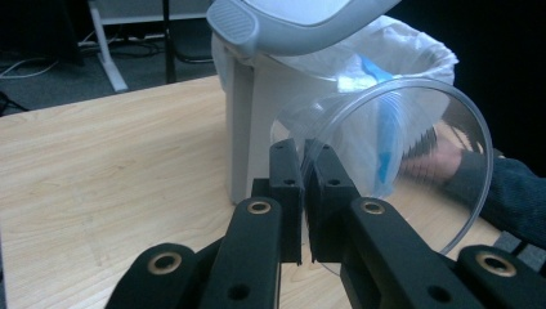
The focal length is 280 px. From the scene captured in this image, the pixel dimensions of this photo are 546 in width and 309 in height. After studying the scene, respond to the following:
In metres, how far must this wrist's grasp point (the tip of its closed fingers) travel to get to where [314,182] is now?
0.026

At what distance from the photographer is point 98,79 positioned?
5.266 feet

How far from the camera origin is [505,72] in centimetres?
93.1

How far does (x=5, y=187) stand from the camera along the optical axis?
0.362 metres

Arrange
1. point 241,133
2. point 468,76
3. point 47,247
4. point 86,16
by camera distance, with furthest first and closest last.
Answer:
point 86,16 > point 468,76 > point 47,247 > point 241,133

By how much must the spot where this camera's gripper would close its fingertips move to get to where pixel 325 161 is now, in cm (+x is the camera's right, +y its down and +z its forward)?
(0.8, -0.5, -1.9)

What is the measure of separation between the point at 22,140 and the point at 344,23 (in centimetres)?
50.5

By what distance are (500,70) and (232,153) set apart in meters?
1.061

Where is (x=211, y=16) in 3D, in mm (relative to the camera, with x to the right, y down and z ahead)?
(-47, -107, 214)

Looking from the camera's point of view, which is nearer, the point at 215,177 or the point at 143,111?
the point at 215,177

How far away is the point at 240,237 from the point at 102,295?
12.27 inches

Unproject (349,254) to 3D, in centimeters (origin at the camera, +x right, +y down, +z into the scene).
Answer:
(2.1, 2.7, 7.5)

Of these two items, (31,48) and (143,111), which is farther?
(31,48)

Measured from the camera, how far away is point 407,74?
304 millimetres

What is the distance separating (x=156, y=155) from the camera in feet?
1.452

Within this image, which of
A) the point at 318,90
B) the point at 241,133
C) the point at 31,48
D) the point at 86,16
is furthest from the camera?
the point at 86,16

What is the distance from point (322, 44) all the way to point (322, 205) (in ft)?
0.368

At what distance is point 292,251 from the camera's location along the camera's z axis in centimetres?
8.4

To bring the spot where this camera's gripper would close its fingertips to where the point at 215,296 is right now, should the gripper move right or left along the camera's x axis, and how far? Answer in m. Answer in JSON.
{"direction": "left", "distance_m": 0.019}

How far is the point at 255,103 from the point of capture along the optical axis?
0.235 m

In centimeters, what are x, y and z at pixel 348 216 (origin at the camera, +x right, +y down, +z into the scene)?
(2.0, 1.6, 7.3)

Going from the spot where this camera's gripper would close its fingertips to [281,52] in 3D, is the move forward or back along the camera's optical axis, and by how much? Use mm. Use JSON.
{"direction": "forward", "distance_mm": 60}

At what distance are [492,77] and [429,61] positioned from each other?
3.040 ft

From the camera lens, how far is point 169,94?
22.43 inches

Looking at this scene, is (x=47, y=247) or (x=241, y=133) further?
(x=47, y=247)

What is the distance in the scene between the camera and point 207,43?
1165 millimetres

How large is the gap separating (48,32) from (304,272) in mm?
1686
